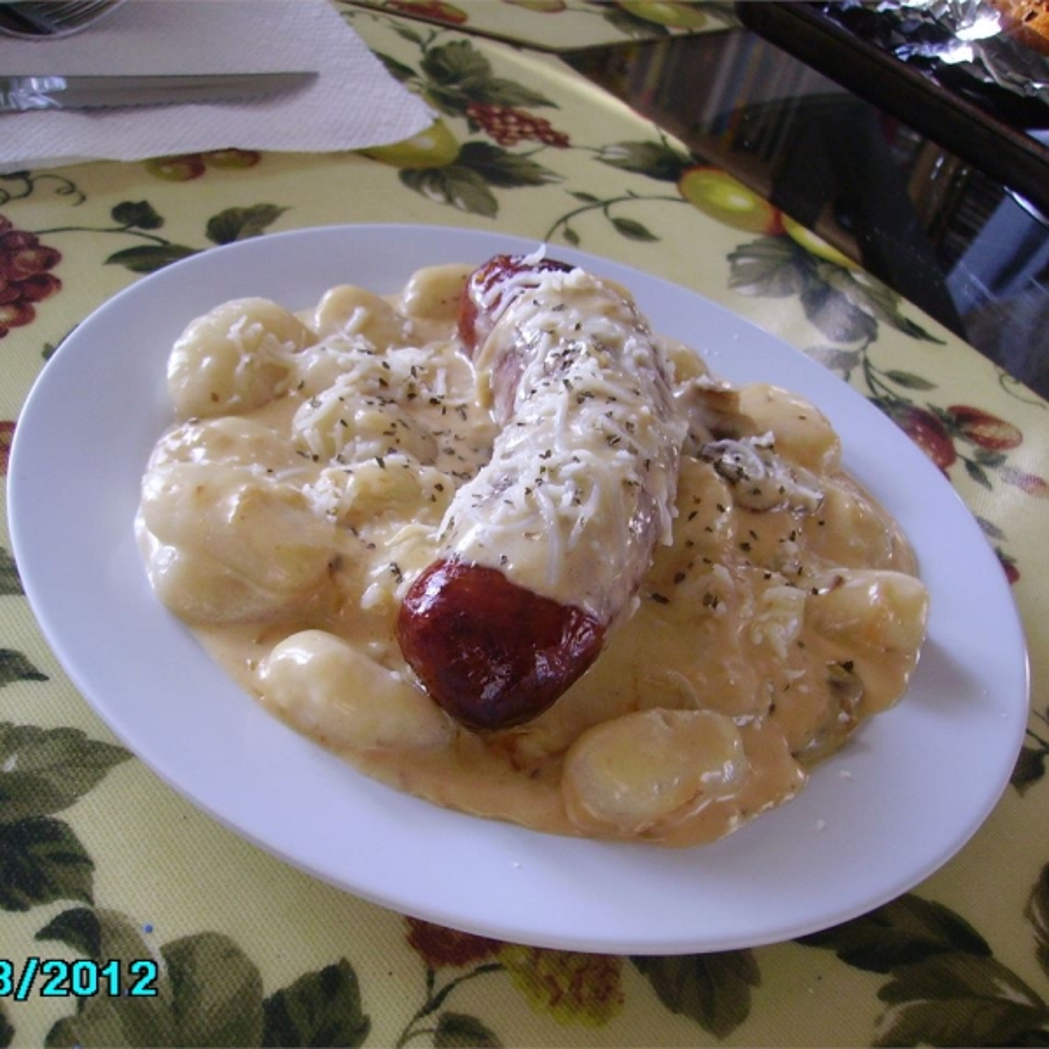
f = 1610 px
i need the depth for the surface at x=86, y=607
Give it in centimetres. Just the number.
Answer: 35.8
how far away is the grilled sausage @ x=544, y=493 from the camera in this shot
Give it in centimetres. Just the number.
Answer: 36.0
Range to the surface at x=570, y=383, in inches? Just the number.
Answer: 15.5
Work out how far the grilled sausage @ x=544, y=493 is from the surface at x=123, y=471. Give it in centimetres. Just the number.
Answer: 11.0
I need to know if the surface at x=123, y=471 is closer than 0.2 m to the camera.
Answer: no
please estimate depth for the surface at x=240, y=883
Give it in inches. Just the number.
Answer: 13.4
